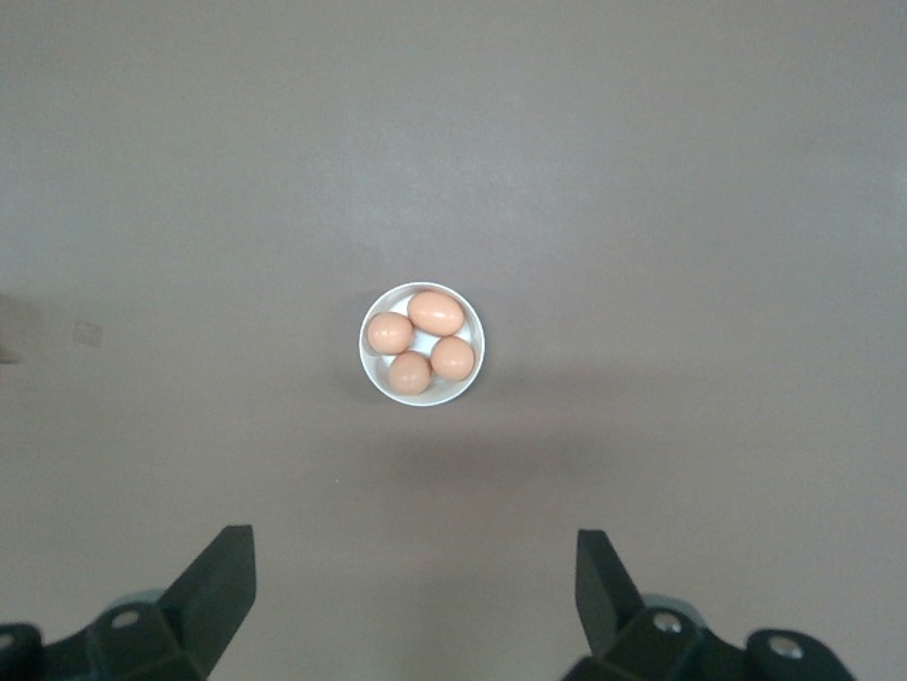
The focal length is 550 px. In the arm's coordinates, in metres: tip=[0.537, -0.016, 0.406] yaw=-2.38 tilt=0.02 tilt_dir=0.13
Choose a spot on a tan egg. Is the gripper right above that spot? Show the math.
Tan egg: pixel (451, 355)
Going straight down, the gripper lands at: (448, 366)
Error right in the picture: about 0.003 m
Error up in the picture: about 0.010 m
Picture right, in the arm's axes = (cos(yaw), sin(yaw)) = (cos(-2.38), sin(-2.38)) = (-0.724, -0.690)
Picture up, in the arm's axes = (-sin(yaw), cos(yaw)) = (0.690, -0.724)
Move = error right * picture right + error up * picture up = 0.003 * (-0.724, -0.690) + 0.010 * (0.690, -0.724) = (0.005, -0.009) m
Goal = tip + move = (0.537, -0.016) + (0.005, -0.009) = (0.542, -0.025) m
Length of the move = sqrt(0.005^2 + (-0.009)^2) = 0.010 m
Lined up (within 0.02 m)? 0.010 < 0.02, so yes
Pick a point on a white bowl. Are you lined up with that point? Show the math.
White bowl: pixel (442, 390)
Going straight down, the gripper lands at: (448, 366)
Error right in the picture: about -0.006 m
Error up in the picture: about -0.026 m
Picture right, in the arm's axes = (cos(yaw), sin(yaw)) = (cos(-2.38), sin(-2.38)) = (-0.724, -0.690)
Picture up, in the arm's axes = (-sin(yaw), cos(yaw)) = (0.690, -0.724)
Move = error right * picture right + error up * picture up = -0.006 * (-0.724, -0.690) + (-0.026) * (0.690, -0.724) = (-0.014, 0.023) m
Goal = tip + move = (0.537, -0.016) + (-0.014, 0.023) = (0.523, 0.007) m
Length of the move = sqrt((-0.014)^2 + 0.023^2) = 0.027 m
Lined up (within 0.02 m)? 0.027 >= 0.02, so no
